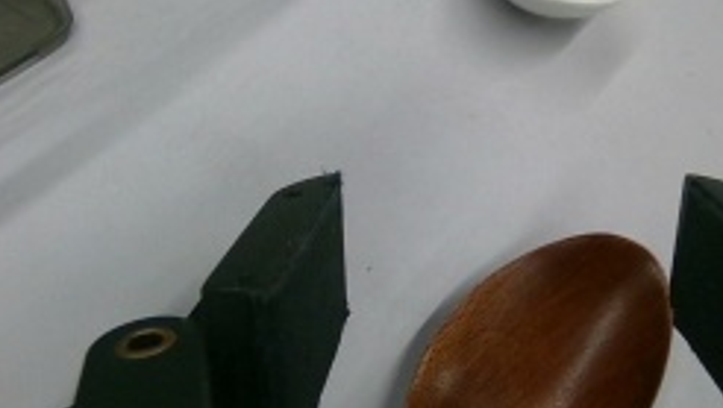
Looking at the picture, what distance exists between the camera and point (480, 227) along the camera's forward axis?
15.2cm

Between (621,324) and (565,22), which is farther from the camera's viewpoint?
(565,22)

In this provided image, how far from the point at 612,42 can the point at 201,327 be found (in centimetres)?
15.9

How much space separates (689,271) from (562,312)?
38mm

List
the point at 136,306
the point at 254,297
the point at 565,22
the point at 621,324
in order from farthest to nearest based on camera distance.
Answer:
1. the point at 565,22
2. the point at 136,306
3. the point at 621,324
4. the point at 254,297

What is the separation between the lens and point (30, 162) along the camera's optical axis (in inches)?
6.12

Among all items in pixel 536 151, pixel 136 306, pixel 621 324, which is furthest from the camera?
pixel 536 151

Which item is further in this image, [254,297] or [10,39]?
[10,39]

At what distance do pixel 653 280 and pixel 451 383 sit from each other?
0.044 meters

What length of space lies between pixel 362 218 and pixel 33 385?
0.236 ft

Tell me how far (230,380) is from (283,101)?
0.343ft

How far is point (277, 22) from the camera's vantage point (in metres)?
0.180

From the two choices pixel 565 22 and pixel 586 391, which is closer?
pixel 586 391

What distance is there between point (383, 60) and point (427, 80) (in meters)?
0.014

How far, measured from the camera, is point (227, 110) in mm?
165

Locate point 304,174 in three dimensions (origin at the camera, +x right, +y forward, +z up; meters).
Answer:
(-0.013, 0.157, 0.007)

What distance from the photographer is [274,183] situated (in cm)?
15.5

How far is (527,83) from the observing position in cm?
17.4

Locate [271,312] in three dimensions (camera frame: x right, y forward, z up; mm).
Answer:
(-9, 70, -11)

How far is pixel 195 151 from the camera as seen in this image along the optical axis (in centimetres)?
15.9

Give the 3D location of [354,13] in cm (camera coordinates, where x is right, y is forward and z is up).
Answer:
(-0.2, 18.4, 5.5)

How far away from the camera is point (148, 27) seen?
0.581 feet

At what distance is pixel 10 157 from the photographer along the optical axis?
0.512 ft
